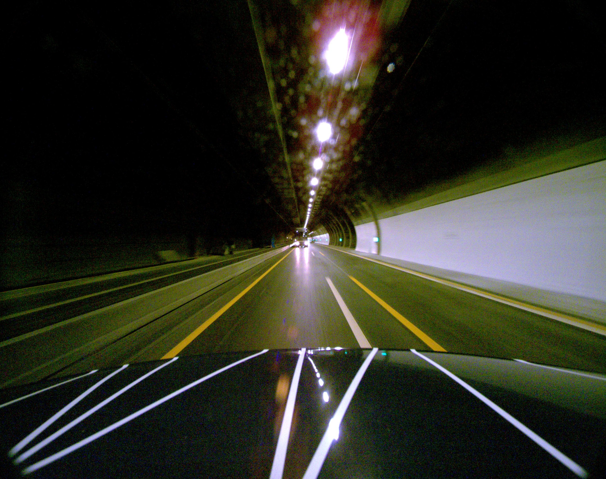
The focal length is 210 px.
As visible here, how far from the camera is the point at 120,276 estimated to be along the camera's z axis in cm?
1023

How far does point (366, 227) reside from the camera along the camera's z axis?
2157 centimetres

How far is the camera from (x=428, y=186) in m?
9.73

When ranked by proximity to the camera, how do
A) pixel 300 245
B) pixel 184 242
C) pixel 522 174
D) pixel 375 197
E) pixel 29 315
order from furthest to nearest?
pixel 300 245 → pixel 184 242 → pixel 375 197 → pixel 522 174 → pixel 29 315

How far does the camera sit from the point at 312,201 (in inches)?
1271

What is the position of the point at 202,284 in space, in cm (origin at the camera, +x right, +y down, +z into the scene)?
(-297, 125, 620)

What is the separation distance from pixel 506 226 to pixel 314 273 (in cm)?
731

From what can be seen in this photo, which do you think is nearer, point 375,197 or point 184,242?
point 375,197

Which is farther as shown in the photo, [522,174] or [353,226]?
[353,226]

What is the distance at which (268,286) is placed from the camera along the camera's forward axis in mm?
7636

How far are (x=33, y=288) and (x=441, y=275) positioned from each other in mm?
15068

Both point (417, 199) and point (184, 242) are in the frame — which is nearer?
point (417, 199)

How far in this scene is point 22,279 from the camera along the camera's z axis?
7.69 m

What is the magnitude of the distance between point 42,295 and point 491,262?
1515cm

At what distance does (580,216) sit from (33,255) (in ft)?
56.2

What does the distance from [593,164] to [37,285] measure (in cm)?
1614

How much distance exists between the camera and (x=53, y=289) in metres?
7.64

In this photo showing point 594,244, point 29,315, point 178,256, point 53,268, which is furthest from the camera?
point 178,256

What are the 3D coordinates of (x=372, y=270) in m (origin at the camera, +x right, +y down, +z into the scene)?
(3.52, 1.47, 11.02)

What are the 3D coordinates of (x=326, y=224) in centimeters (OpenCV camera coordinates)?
(523, -402, 5067)

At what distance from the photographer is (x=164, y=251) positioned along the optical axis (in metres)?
15.6

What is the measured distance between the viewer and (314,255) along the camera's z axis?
2115cm

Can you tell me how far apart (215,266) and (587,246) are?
1531cm
